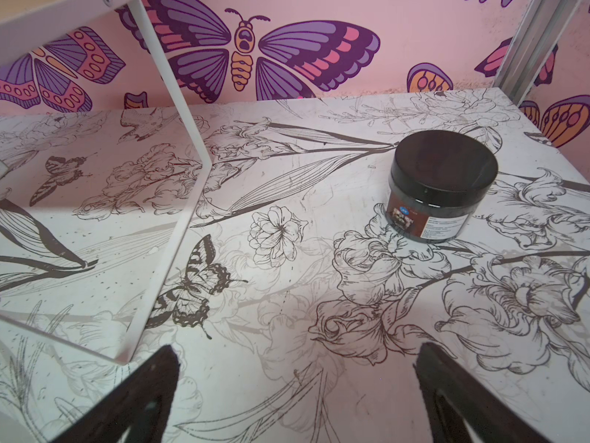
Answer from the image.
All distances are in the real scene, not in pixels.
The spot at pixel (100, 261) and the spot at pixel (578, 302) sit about 39cm from each other.
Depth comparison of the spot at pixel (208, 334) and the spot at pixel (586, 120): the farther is the spot at pixel (586, 120).
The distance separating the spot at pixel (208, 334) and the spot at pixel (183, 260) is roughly 7cm.
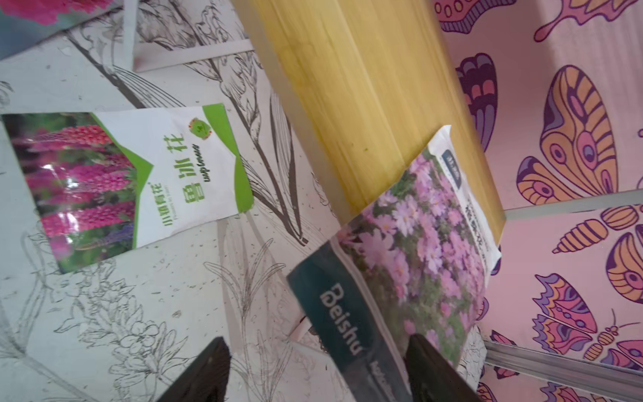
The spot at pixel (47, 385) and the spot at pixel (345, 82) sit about 25cm from each other.
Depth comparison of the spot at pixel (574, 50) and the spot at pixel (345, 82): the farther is the spot at pixel (574, 50).
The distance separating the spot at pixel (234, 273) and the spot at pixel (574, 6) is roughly 47cm.
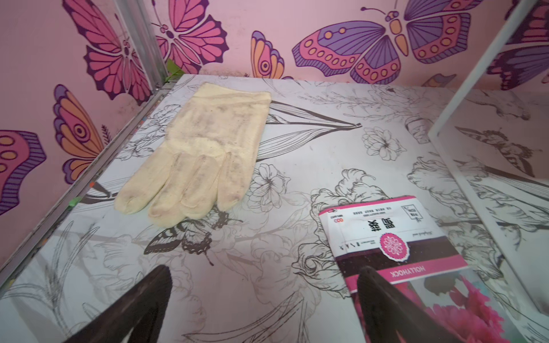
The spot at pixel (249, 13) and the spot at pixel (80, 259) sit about 41cm from each other.
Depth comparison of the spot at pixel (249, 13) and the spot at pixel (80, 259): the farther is the spot at pixel (249, 13).
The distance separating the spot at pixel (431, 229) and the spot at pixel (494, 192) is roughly 10cm.
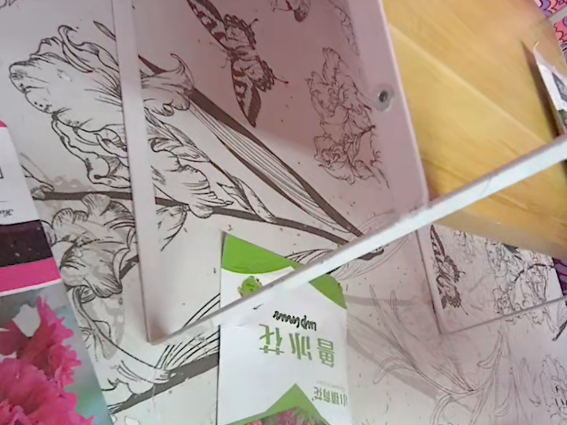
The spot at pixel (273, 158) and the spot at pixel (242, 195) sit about 5cm from each other.
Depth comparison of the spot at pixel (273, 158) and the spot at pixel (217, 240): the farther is the spot at pixel (273, 158).
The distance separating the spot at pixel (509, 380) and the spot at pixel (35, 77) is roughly 48cm.
